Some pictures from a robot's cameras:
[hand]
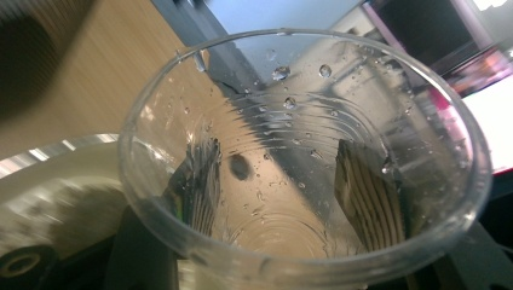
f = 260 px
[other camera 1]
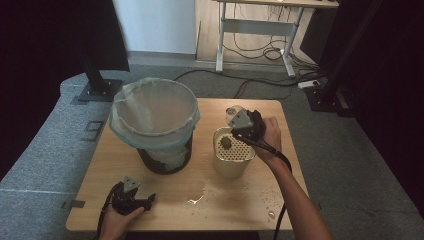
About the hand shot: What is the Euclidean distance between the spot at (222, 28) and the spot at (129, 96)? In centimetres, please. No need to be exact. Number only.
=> 167
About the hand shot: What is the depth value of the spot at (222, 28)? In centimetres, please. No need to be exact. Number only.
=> 184
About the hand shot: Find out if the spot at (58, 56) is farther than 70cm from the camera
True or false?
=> False
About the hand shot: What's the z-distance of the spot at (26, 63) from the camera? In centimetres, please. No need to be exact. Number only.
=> 28
